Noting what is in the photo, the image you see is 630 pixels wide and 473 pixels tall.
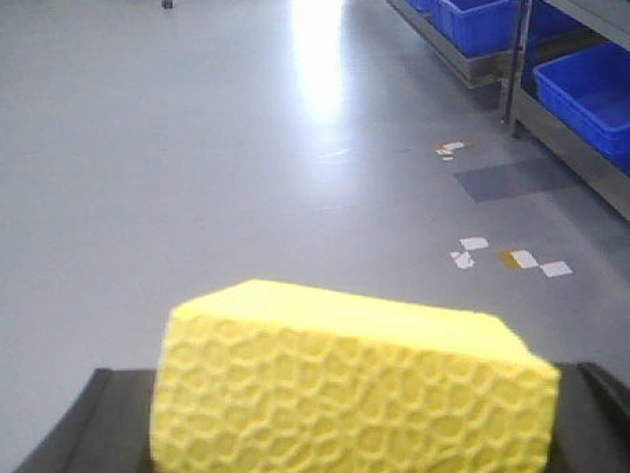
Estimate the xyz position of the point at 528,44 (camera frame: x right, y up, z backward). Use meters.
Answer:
(0.653, 0.588, -2.057)

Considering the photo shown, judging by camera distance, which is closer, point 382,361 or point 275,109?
point 382,361

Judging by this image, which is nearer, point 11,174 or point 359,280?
point 359,280

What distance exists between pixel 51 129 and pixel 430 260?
147.9 centimetres

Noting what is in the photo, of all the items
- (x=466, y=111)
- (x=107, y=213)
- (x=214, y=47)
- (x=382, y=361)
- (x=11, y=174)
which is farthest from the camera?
(x=214, y=47)

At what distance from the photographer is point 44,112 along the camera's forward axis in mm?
2563

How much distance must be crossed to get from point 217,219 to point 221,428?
1.882m

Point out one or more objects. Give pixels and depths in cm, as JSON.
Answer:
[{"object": "yellow foam block", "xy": [352, 443], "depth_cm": 8.8}]

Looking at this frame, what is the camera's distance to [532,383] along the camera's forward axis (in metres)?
0.086

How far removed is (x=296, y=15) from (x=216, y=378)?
132.76 inches

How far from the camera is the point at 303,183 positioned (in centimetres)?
207.9

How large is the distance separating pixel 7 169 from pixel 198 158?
1.989 ft

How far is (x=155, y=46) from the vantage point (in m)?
3.043

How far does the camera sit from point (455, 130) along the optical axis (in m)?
2.293

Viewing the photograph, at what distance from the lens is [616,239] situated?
1771mm

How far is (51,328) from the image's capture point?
5.341ft

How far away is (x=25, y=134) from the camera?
242.9 cm

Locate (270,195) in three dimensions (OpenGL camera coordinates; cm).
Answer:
(-13.4, 12.3, -203.3)
